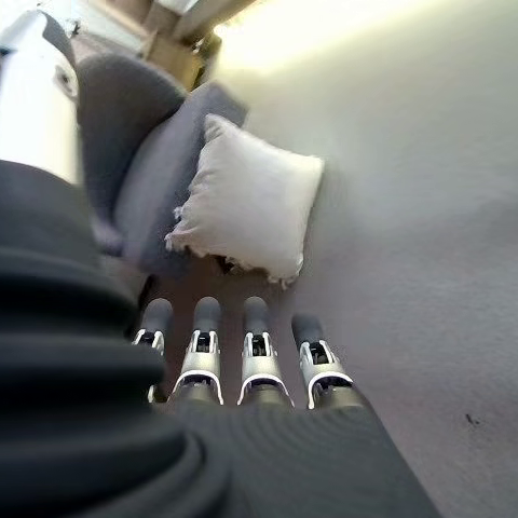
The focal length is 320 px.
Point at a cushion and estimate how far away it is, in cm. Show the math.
Location: (245, 210)
Opposite edges: (192, 181), (307, 220)
Size in pixels = sqrt((307 - 192)^2 + (220 - 181)^2) = 121 px
Physical size: about 35.3 cm
Distance = focal length * physical size / size in pixels = 320 * 35.3 / 121 = 93.4 cm
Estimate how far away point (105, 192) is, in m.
1.34
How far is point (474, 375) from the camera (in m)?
0.58
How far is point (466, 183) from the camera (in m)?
0.69
